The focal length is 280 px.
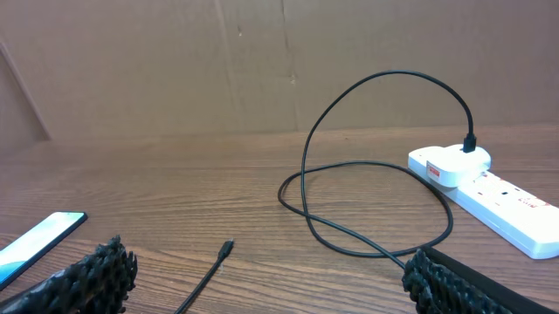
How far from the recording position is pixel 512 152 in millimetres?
440

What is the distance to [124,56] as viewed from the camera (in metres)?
0.691

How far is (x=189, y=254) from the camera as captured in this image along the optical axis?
0.356m

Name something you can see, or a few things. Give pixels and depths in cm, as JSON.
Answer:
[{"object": "brown wooden table", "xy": [131, 192], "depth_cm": 52.0}]

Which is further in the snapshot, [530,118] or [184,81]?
[184,81]

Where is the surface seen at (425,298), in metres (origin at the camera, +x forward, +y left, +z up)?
(0.088, -0.047, -0.045)

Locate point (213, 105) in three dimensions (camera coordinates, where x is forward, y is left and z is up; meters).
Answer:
(0.685, 0.153, 0.120)

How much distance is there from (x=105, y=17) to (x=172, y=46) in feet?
0.590

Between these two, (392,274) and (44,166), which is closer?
(392,274)

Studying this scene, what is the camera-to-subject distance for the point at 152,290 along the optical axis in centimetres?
31.4

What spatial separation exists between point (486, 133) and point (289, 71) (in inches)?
15.21

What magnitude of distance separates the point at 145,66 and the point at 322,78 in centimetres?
43.1

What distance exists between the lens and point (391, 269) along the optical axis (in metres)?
0.291

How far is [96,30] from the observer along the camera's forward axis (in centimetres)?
68.0

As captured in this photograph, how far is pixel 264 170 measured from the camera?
0.514 m

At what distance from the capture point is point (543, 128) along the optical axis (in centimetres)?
48.6

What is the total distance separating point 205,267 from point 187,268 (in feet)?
0.076

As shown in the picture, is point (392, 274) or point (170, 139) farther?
point (170, 139)
